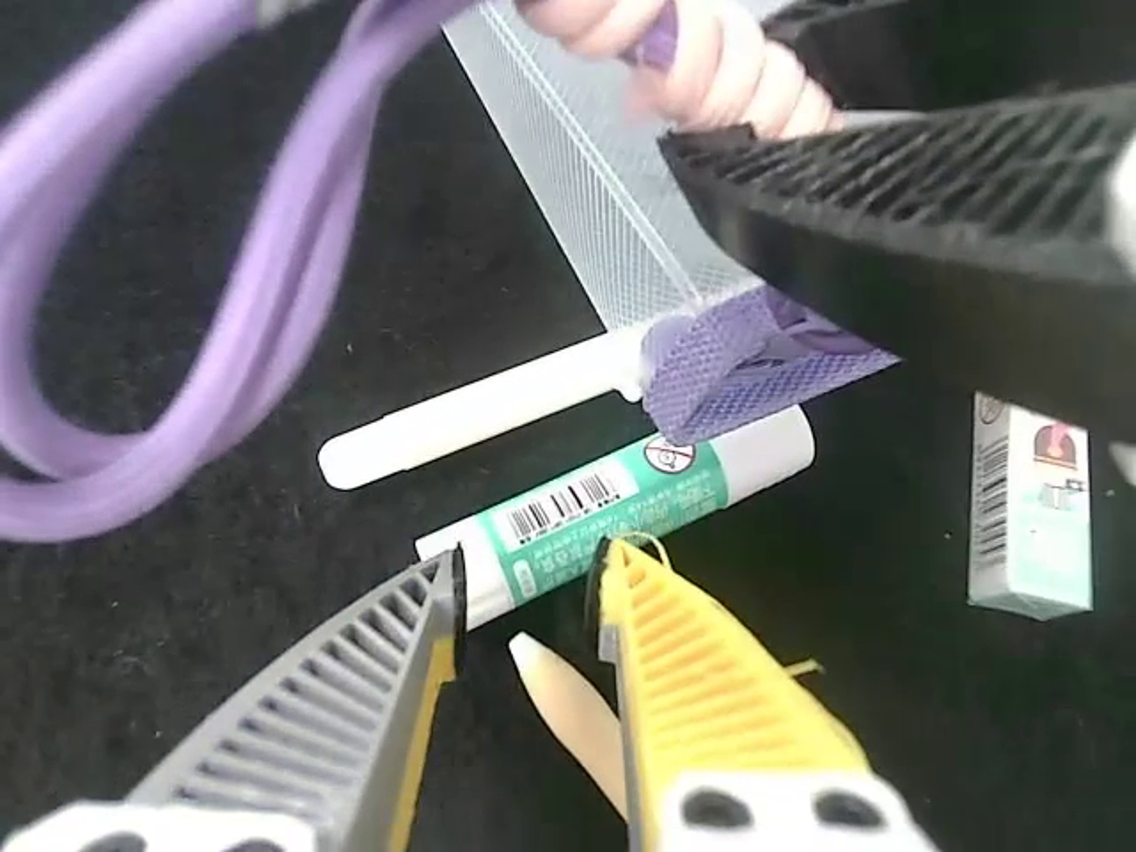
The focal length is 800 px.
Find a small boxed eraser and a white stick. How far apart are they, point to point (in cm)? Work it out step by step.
Small boxed eraser: pixel (1030, 506), depth ≈ 18.5 cm
White stick: pixel (480, 412), depth ≈ 19.0 cm
Difference across the image ≈ 12.9 cm
Depth difference = 19.0 - 18.5 = 0.5 cm
Distance = sqrt(difference across the image^2 + depth difference^2) = sqrt(12.9^2 + 0.5^2) = 12.9 cm
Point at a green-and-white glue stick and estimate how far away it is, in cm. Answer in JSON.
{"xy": [613, 510], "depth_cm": 18.3}
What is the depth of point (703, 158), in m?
0.125
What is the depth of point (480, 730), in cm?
17.8
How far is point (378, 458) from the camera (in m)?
0.190
